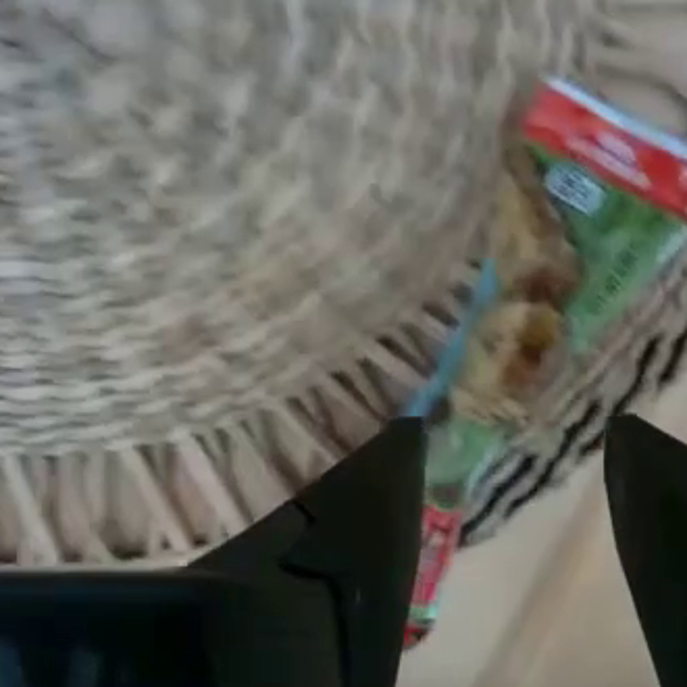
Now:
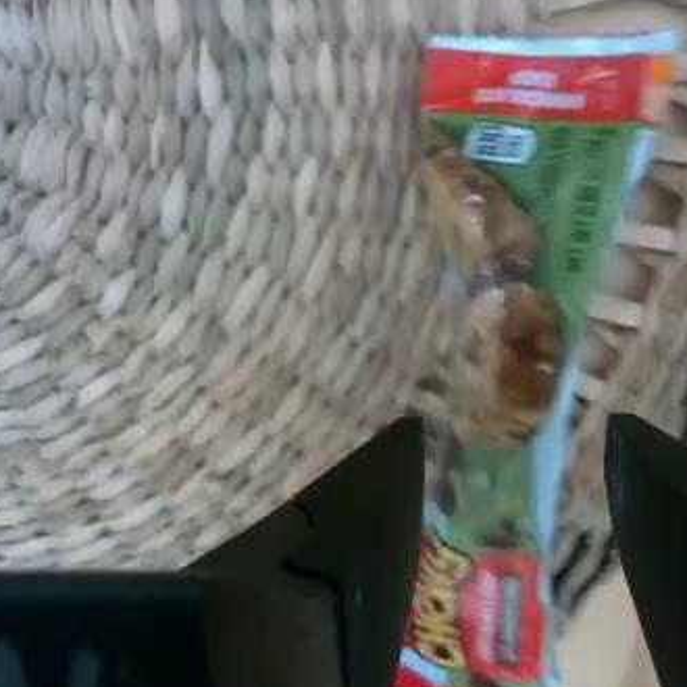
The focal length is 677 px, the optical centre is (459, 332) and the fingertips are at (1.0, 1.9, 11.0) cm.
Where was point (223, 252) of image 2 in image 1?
[276, 156]
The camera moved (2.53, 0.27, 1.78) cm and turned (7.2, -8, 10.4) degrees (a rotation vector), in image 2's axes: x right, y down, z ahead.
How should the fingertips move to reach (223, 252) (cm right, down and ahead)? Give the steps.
Match in image 1: (276, 156)
Lens distortion: small
Corrected for the turn = (276, 156) rotated by (-7.2, 8, -10.4) degrees = (357, 273)
Parallax in x = 357 - 223 = 134 px
Pixels from centre = 357 - 459 = -102 px
Depth = (focal length * move right - pixels from centre * move ahead) / parallax = (677 * 2.53 - (-102) * 1.78) / 134 = (1712.81 - (-181.56)) / 134 = 1894.37 / 134 = 14.1 cm
Right of the camera = (x - centre x) * depth / focal length = (223 - 459) * 14.1 / 677 = -4.9 cm
Down from the camera = (y - centre y) * depth / focal length = (252 - 332) * 14.1 / 677 = -1.7 cm
Offset = (right, down, depth) - fingertips = (-4.9, -1.7, 14.1) - (1.0, 1.9, 11.0) = (-5.9, -3.6, 3.1) cm
Between the fingers? no
